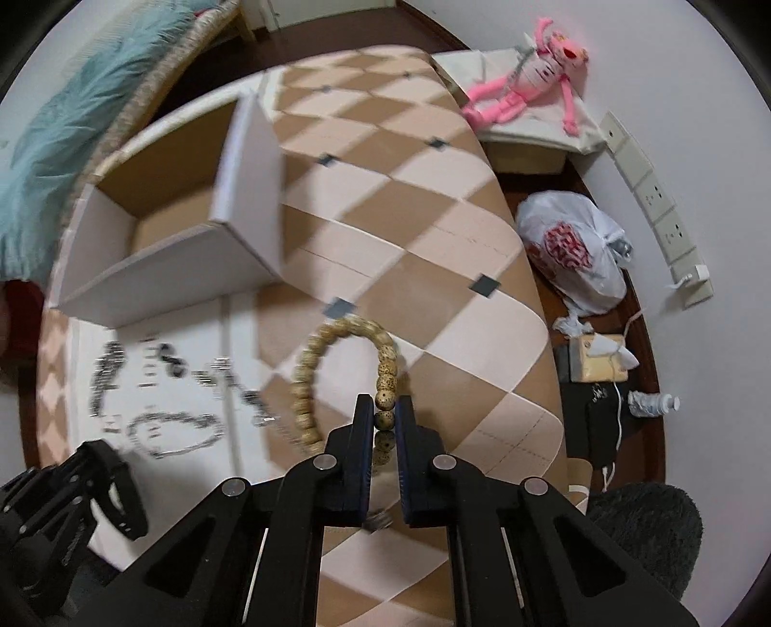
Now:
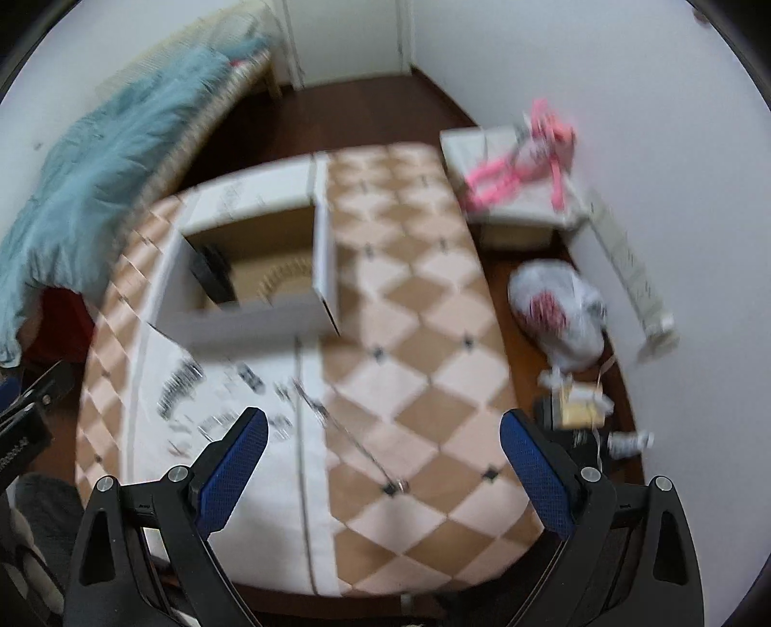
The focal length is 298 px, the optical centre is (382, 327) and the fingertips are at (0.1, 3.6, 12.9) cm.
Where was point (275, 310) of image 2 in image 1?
[164, 251]
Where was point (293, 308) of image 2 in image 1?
[185, 243]
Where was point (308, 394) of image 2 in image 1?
[239, 375]
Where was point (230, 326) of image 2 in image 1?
[134, 287]
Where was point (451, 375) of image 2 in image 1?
[457, 337]
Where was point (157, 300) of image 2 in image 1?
[64, 268]
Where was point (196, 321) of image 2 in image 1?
[89, 285]
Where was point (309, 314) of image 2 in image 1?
[214, 250]
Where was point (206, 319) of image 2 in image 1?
[96, 279]
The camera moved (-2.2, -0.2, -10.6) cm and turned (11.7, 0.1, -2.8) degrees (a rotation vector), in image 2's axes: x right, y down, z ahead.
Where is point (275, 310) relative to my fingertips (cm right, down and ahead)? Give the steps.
In image 1: (164, 251)
Lens distortion: too large to triangulate
Estimated depth ≈ 23.0 cm
Right of the camera ≈ -8.7 cm
Down from the camera ≈ -1.4 cm
From the fingertips = (right, down, depth) − fingertips = (-8.7, -1.4, 23.0) − (0.1, 3.6, 12.9) = (-8.8, -5.0, 10.1) cm
Is that point where the fingertips would close? no
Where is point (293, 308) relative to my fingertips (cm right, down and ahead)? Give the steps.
In image 1: (185, 243)
Lens distortion: too large to triangulate
Estimated depth ≈ 23.1 cm
Right of the camera ≈ -7.2 cm
Down from the camera ≈ -1.5 cm
From the fingertips = (right, down, depth) − fingertips = (-7.2, -1.5, 23.1) − (0.1, 3.6, 12.9) = (-7.3, -5.1, 10.2) cm
Is that point where the fingertips would close? no
